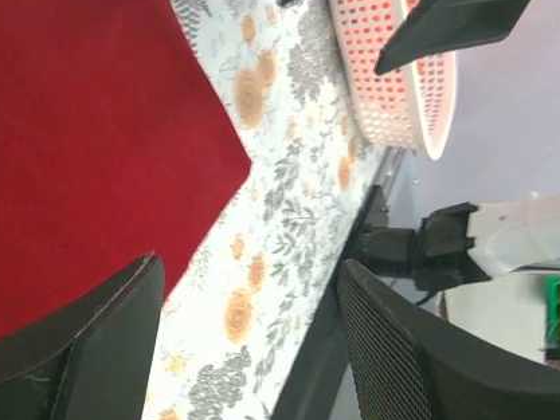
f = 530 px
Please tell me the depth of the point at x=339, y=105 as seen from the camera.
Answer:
598 millimeters
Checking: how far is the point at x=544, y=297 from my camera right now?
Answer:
3077 millimeters
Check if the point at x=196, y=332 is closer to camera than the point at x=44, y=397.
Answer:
no
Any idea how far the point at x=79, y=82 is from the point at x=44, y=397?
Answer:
218 millimeters
